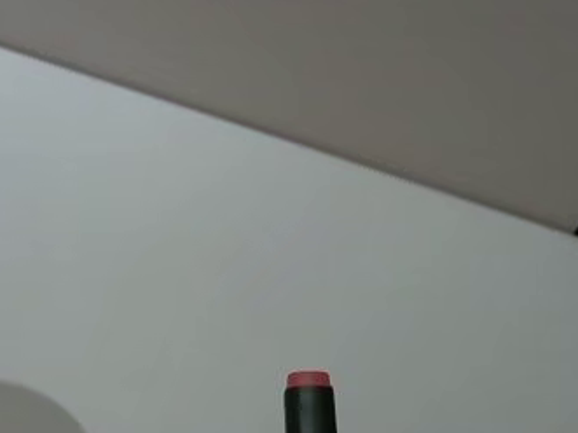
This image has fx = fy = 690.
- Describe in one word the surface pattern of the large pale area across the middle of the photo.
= Plain
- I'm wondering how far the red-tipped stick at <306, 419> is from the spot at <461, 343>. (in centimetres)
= 13.1
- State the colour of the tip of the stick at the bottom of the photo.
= The tip is red.
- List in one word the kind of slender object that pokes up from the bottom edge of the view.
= Stick
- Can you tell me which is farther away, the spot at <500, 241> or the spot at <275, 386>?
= spot at <500, 241>
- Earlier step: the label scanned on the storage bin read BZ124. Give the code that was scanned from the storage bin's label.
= BZ124
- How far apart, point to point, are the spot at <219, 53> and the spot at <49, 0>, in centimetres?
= 9.1
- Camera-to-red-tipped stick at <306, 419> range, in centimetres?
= 16.4
